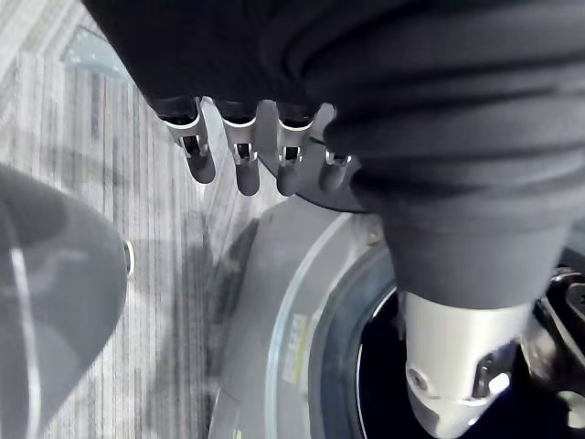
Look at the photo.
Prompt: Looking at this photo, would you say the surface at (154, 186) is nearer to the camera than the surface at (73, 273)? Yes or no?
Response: no

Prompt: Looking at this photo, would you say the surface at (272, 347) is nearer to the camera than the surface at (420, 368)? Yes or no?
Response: no

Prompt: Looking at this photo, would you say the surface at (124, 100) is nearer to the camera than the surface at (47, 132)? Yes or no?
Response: no

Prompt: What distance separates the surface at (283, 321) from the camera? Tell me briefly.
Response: The z-distance from the camera to the surface at (283, 321) is 41.8 centimeters.

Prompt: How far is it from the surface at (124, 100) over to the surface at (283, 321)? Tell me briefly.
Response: The surface at (124, 100) and the surface at (283, 321) are 52.1 centimeters apart.

